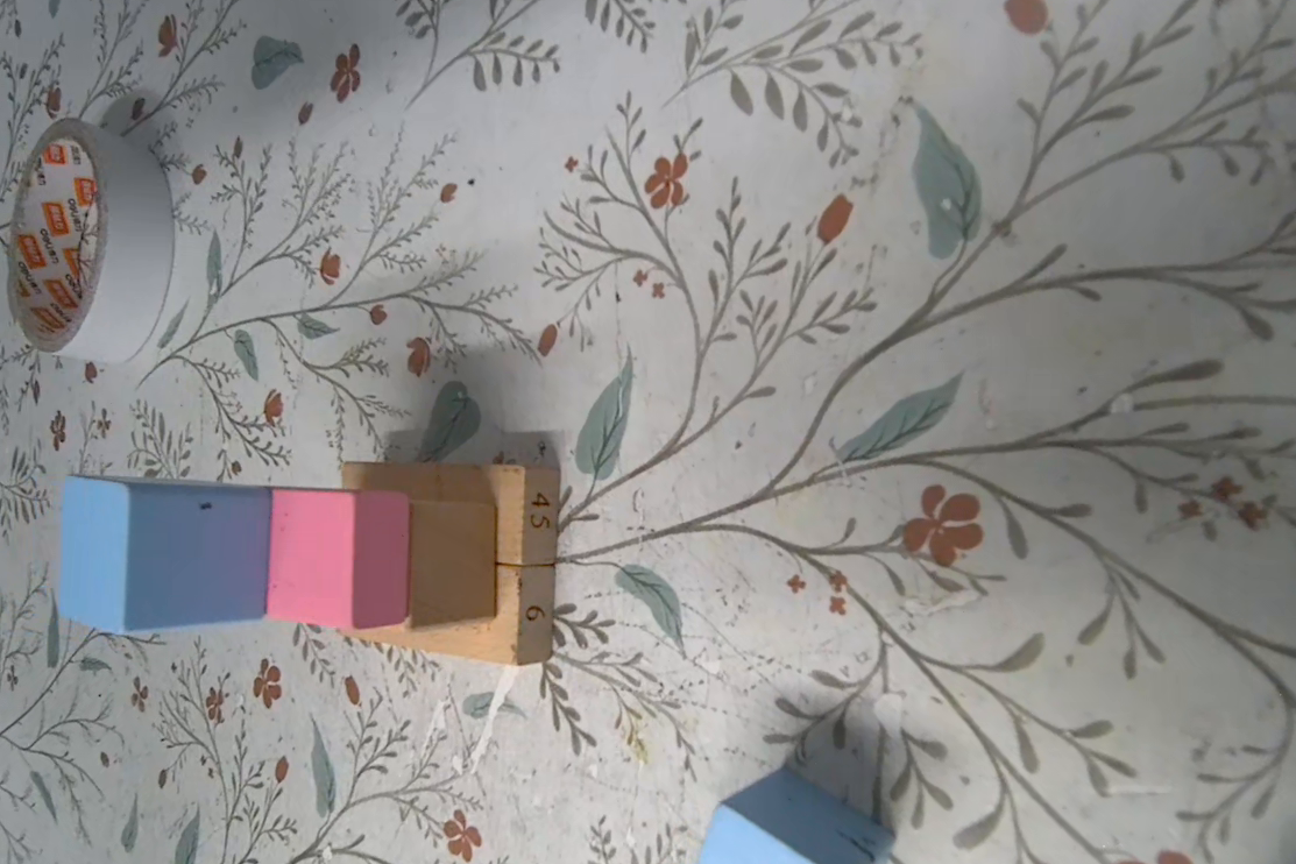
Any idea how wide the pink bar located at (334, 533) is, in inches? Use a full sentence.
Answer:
For the pink bar located at (334, 533), the width is 1.3 in.
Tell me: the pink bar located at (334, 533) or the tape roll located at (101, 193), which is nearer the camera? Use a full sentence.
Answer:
Comparing the pink bar located at (334, 533) and the tape roll located at (101, 193), the smaller distance from the camera belongs to the pink bar.
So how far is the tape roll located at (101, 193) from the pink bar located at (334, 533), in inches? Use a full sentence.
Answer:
Between the tape roll located at (101, 193) and the pink bar located at (334, 533), the distance is 9.2 in.
